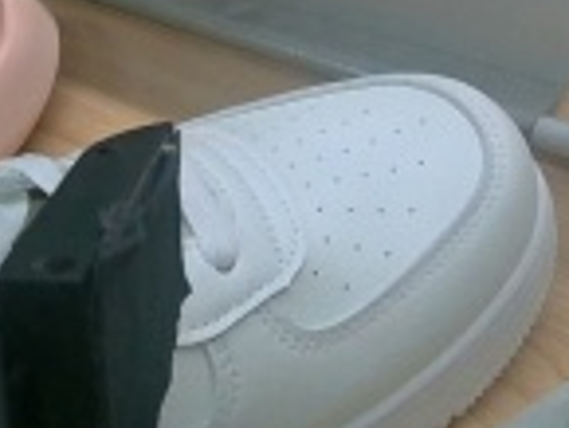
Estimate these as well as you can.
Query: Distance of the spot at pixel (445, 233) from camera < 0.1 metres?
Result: no
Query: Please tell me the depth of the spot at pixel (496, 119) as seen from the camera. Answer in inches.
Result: approx. 8.3 inches
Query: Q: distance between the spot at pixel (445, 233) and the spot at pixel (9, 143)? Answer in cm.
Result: approx. 16.7 centimetres
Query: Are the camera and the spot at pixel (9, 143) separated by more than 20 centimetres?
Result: yes
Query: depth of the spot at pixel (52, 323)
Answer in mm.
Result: approx. 74 millimetres
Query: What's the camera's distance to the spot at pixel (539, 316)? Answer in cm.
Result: approx. 23.7 centimetres
